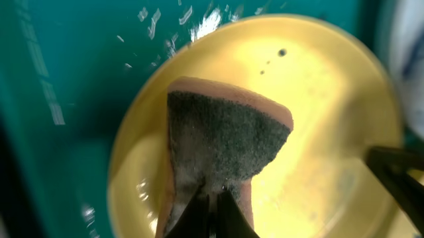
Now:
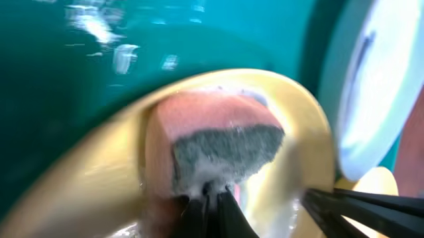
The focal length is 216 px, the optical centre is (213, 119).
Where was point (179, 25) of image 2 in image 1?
out of view
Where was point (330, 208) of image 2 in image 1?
[399, 164]
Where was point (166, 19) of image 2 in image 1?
out of view
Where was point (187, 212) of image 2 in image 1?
on the gripper
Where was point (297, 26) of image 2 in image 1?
out of view
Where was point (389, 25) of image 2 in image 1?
out of view
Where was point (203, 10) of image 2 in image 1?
out of view
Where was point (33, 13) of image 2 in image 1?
out of view
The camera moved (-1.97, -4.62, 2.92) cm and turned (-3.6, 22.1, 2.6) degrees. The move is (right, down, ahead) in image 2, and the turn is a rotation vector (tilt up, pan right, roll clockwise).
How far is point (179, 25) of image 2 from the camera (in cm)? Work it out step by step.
Same point in image 1: out of view, so can't triangulate
Depth: about 8.5 cm
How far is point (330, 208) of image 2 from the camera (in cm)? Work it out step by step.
Same point in image 1: (399, 164)
Lens distortion: small
With the camera's turn undone = (399, 164) rotated by (3.6, -22.1, -2.6) degrees = (286, 137)
Shift in y = 137 - 208 = -71 px
Pixels from centre = 137 - 119 = 18 px
Depth = (focal length * move down - pixels from centre * move ahead) / shift = (216 * (-4.62) - 18 * 2.92) / (-71) = (-997.92 - 52.56) / (-71) = -1050.48 / (-71) = 14.8 cm
